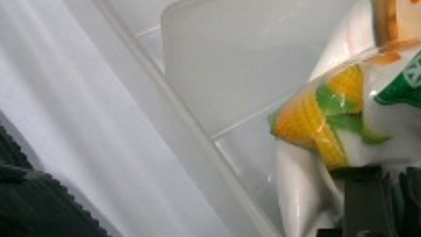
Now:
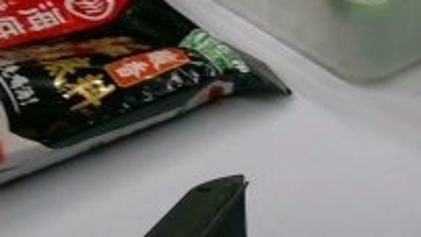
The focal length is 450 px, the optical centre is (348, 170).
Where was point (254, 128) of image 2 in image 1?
out of view
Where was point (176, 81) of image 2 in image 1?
out of view
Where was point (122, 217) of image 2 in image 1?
out of view
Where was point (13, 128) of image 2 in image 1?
out of view
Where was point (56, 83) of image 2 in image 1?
out of view
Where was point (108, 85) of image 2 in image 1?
out of view
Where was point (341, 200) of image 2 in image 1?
out of view
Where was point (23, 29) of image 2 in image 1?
out of view
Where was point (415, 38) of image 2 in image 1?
out of view
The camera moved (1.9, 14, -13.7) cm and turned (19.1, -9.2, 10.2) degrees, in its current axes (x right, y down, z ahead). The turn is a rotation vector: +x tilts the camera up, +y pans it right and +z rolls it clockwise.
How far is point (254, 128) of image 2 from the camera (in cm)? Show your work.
In image 1: out of view, so can't triangulate
Depth ~ 21.9 cm
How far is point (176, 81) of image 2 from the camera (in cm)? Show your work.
In image 1: out of view, so can't triangulate
Depth ~ 20.0 cm
